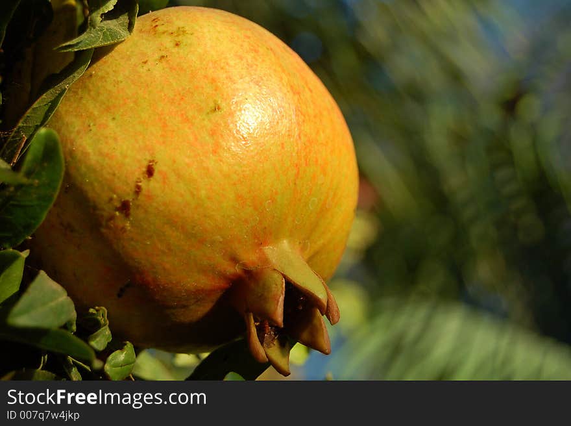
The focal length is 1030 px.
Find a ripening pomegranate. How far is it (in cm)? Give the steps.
Position in the image: (203, 188)
Opposite edges: (172, 9), (229, 339)
Size in pixels = sqrt((229 - 172)^2 + (339 - 9)^2) = 335 px
True size: about 8.8 cm
Distance from the camera = focal length * true size / size in pixels = 1030 * 8.8 / 335 = 27.1 cm
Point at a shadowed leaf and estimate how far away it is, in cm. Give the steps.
Position in the image: (42, 305)
Opposite edges: (6, 317), (69, 297)
Size in pixels = sqrt((69 - 6)^2 + (317 - 297)^2) = 66 px
True size: about 1.5 cm
Distance from the camera = focal length * true size / size in pixels = 1030 * 1.5 / 66 = 23.4 cm
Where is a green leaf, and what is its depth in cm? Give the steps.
Position in the image: (229, 363)
Opposite edges: (188, 376), (268, 362)
Size in pixels = sqrt((268 - 188)^2 + (376 - 362)^2) = 81 px
True size: about 2.4 cm
Distance from the camera = focal length * true size / size in pixels = 1030 * 2.4 / 81 = 30.5 cm
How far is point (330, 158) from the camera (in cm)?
29.1
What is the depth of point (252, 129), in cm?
26.7
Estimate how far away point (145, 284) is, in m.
0.266
